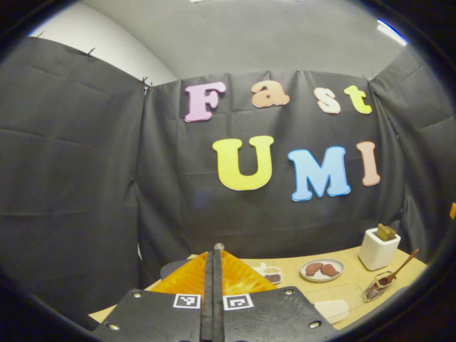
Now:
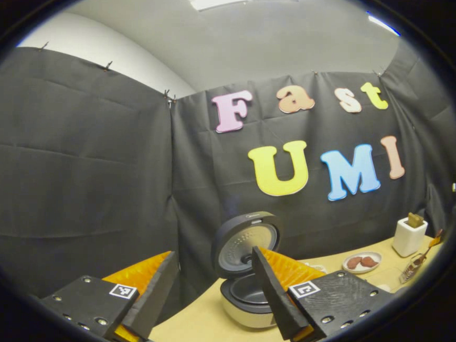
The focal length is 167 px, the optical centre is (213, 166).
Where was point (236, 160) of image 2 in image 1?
[201, 150]
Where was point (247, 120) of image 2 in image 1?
[217, 112]
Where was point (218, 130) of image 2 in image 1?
[186, 119]
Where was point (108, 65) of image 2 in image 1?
[90, 51]
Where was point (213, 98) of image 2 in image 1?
[187, 88]
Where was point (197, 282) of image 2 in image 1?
[156, 272]
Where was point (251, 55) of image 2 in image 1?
[239, 49]
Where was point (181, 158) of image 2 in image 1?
[147, 145]
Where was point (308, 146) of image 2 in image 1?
[276, 142]
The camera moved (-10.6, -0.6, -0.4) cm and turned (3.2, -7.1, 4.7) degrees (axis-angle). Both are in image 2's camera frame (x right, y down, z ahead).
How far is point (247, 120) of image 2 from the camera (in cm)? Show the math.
In image 1: (217, 112)
Lens distortion: too large to triangulate
Depth by eye ≈ 108.1 cm
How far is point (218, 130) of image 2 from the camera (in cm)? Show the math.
In image 1: (186, 119)
Lens distortion: too large to triangulate
Depth by eye ≈ 113.8 cm
